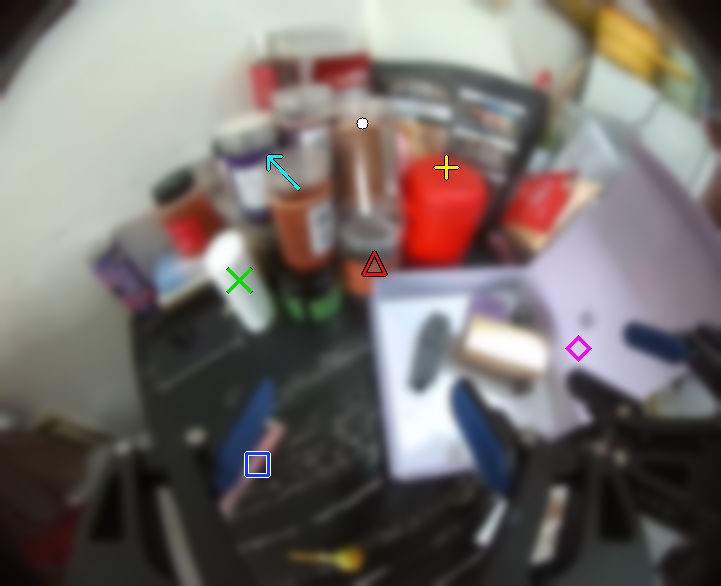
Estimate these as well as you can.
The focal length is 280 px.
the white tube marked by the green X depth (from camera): 25.7 cm
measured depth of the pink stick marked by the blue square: 24.8 cm
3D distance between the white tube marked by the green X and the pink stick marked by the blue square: 19.8 cm
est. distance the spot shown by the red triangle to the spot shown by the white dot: 15.3 cm
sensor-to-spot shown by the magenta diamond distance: 24.5 cm
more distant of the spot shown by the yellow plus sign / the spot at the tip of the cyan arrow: The spot shown by the yellow plus sign
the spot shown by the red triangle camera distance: 30.8 cm
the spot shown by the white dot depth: 21.2 cm
